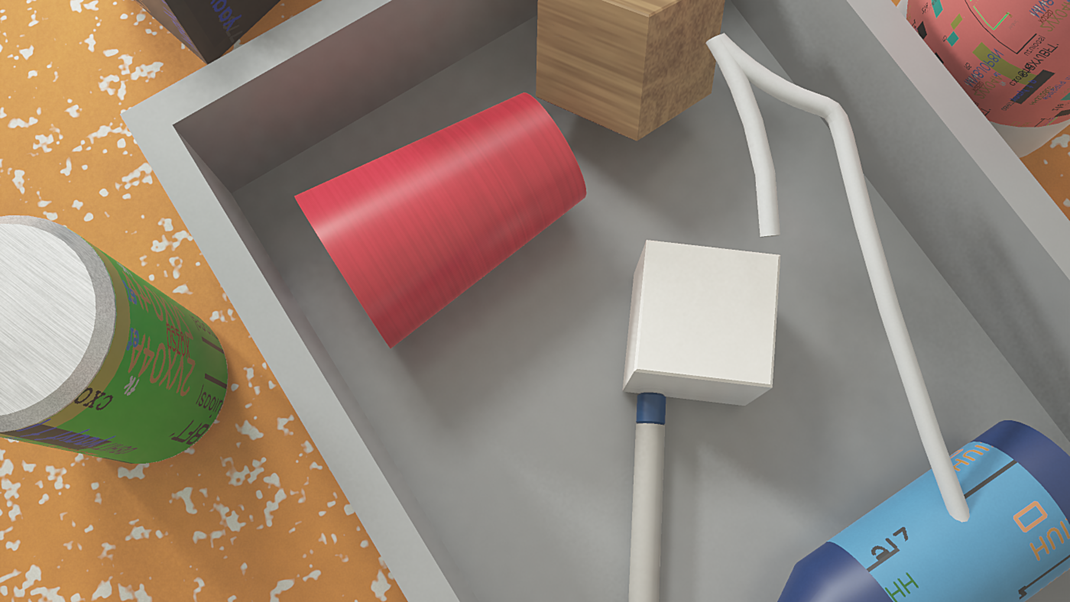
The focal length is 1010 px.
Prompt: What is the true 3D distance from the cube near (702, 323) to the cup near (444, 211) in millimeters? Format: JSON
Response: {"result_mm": 102}

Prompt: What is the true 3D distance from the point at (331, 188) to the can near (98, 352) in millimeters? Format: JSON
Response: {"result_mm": 107}

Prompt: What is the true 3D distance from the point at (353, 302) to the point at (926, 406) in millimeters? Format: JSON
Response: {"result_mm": 225}

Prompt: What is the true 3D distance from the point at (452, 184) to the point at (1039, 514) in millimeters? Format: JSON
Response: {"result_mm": 234}

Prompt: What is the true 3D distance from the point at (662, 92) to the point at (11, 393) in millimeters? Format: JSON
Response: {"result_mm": 247}

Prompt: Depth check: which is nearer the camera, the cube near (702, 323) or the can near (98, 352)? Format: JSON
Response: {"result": "can"}

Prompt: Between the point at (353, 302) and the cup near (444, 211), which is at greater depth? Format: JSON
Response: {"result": "point at (353, 302)"}

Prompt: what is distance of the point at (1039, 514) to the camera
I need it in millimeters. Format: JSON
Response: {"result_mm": 345}

